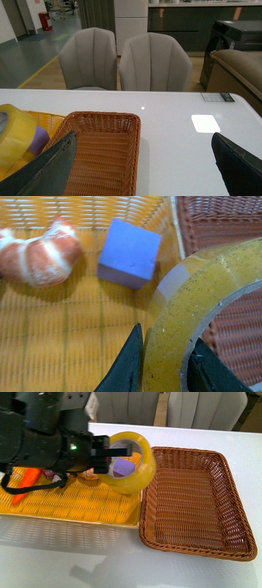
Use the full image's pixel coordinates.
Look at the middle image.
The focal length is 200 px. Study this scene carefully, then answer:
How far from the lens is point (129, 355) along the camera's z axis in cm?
7.5

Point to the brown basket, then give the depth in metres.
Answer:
[233, 199], 0.306 metres

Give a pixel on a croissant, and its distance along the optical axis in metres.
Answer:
(32, 257), 0.215 metres

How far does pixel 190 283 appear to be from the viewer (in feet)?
0.236

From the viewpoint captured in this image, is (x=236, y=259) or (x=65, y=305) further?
(x=65, y=305)

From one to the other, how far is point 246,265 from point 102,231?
24.7cm

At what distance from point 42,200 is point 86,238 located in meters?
0.068

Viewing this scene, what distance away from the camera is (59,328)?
0.808 ft

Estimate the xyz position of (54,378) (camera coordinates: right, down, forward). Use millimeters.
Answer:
(-85, 94, 231)

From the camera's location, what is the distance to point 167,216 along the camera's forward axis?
0.264 m

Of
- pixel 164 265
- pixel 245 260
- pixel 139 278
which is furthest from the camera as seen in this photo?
pixel 164 265

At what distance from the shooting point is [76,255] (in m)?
0.242

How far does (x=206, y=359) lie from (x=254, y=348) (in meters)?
0.260

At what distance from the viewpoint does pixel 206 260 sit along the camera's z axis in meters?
0.074

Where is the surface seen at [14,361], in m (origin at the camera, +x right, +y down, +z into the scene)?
(-0.128, 0.074, 0.229)

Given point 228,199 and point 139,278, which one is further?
point 228,199

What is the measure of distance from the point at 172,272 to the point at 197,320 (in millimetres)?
28

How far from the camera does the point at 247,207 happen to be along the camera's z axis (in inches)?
12.67

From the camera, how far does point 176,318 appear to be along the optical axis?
0.074m

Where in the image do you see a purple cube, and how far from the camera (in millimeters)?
(129, 252), 225 millimeters
